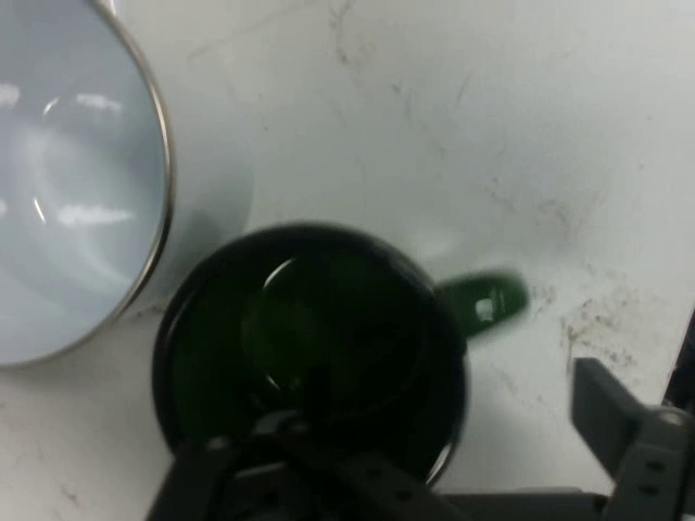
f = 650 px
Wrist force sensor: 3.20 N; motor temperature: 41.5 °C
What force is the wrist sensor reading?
The wrist force sensor reads 3.20 N.
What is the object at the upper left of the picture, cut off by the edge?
It is a round, shiny white dish or bowl with a metallic-looking rim.
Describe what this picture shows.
A dark gripper reaches over a dark green mug on a scuffed white surface, with part of a white, metal-rimmed round dish beside it.
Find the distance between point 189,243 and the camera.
Point 189,243 sits about 0.28 meters away.
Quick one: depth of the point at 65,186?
It's roughly 0.28 meters from the lens.
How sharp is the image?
Somewhat blurry, especially around the mug.
